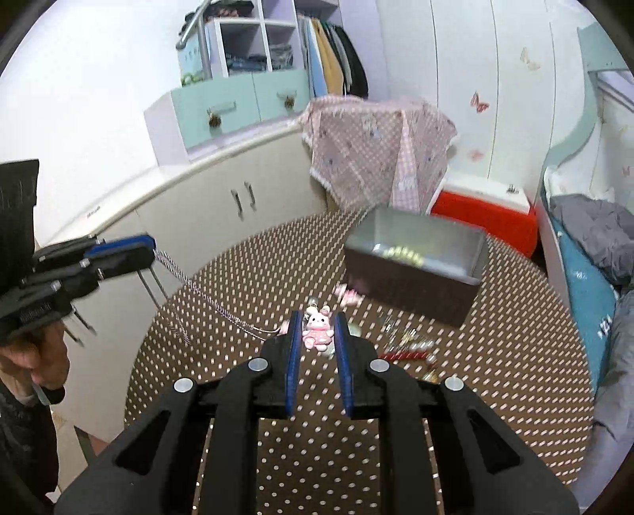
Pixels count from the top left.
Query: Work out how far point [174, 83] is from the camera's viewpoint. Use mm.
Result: roughly 833 millimetres
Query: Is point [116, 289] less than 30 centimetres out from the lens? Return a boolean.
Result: false
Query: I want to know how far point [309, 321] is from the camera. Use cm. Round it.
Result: roughly 13 centimetres
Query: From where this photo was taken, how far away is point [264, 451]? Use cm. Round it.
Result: roughly 15 centimetres
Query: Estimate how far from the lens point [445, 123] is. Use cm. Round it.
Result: roughly 107 centimetres
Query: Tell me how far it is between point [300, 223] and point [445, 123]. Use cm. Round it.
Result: roughly 121 centimetres
